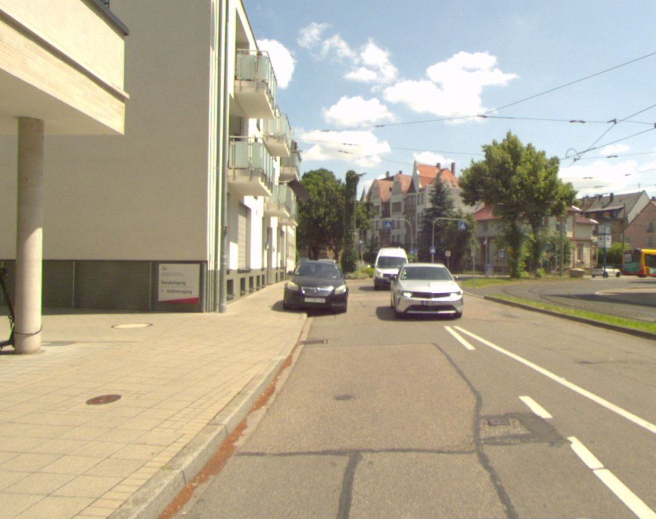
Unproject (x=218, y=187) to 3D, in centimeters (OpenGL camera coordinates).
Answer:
(-277, 191, -1437)

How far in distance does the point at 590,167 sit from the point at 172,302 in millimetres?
19261

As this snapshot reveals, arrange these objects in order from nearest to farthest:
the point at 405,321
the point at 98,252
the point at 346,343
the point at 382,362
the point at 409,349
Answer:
1. the point at 382,362
2. the point at 409,349
3. the point at 346,343
4. the point at 405,321
5. the point at 98,252

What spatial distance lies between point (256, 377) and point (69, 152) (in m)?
11.2

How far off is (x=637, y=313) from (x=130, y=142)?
44.5 feet

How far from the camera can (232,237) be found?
17138 millimetres

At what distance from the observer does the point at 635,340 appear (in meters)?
8.35

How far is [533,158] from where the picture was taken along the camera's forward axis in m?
38.1

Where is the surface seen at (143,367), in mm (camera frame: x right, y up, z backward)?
(-2493, -1506, -7719)

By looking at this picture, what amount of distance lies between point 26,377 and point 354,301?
45.7ft

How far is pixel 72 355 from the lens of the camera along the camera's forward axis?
870 centimetres

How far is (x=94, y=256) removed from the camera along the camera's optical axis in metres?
15.3

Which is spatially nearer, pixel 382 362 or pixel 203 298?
pixel 382 362

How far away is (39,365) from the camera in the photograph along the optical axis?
793cm

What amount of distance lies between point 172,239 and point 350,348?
21.7ft

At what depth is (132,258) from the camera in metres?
14.8

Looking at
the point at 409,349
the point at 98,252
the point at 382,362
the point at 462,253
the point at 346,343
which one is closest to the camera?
the point at 382,362

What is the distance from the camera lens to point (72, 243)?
15.6m

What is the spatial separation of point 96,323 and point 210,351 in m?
4.97

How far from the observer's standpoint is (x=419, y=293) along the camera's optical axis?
12.7 meters

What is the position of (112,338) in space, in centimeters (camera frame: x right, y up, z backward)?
(-389, -148, -1041)

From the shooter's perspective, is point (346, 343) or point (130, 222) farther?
point (130, 222)

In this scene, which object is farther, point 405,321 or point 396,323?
point 396,323
